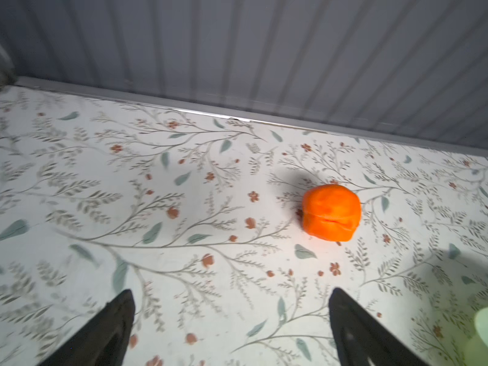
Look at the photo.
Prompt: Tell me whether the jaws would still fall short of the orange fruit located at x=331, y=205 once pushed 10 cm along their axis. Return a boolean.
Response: true

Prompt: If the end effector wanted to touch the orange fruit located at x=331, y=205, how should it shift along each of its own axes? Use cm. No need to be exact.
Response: 12 cm to the right, then 5 cm down, then 15 cm forward

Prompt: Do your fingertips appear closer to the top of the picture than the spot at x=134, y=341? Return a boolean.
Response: true

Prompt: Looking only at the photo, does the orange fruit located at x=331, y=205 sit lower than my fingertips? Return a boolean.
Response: false

